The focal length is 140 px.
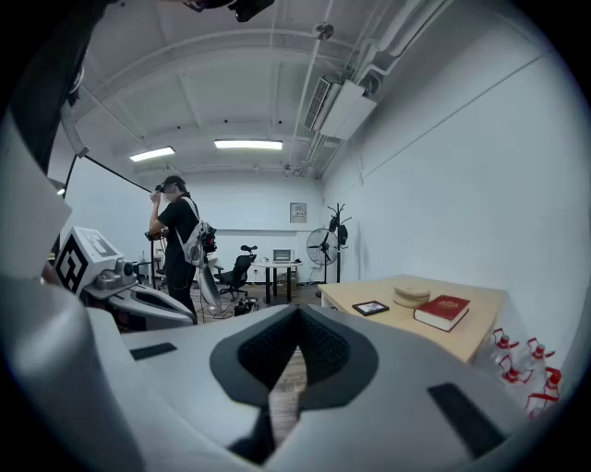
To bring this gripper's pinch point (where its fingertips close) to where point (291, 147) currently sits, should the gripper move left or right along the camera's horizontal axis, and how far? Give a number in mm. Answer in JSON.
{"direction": "left", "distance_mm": 129}

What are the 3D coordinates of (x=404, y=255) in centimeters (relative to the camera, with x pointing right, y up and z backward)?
(113.8, -20.8, -128.5)

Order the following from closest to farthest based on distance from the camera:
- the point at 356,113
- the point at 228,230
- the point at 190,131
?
the point at 356,113 → the point at 190,131 → the point at 228,230

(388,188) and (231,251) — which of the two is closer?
(388,188)

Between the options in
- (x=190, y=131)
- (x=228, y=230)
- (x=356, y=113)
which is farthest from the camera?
(x=228, y=230)

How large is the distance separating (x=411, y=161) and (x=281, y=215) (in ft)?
9.585

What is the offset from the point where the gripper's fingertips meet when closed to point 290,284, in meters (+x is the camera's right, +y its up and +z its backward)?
(-0.141, -0.829, -2.371)

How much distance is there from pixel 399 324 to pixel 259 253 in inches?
130.36

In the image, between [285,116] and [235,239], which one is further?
[235,239]

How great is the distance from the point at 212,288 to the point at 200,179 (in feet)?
11.327

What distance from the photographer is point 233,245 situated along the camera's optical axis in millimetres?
3332

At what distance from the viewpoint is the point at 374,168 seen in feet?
5.644

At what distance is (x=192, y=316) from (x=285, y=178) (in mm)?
3824

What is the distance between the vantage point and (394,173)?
136.8 centimetres

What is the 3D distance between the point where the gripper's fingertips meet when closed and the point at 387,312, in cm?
68.9

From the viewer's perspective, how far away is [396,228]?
1.400 metres

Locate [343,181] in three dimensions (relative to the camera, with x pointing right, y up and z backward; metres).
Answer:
(0.900, 1.124, -2.629)

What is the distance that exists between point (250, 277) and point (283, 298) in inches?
48.58

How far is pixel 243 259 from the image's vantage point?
2.292 metres

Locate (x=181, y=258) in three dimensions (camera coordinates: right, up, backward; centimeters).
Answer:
(-95.4, -18.0, -93.1)

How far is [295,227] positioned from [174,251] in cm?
285.9

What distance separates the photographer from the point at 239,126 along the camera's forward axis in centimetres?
215.1

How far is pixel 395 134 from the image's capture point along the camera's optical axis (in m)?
1.241

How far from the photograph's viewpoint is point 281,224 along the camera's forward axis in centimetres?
352.4

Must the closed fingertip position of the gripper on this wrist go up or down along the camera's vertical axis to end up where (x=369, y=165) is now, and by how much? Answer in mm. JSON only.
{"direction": "up", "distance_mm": 1116}

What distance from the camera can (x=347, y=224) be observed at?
2.498 m

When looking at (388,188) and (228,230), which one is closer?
(388,188)
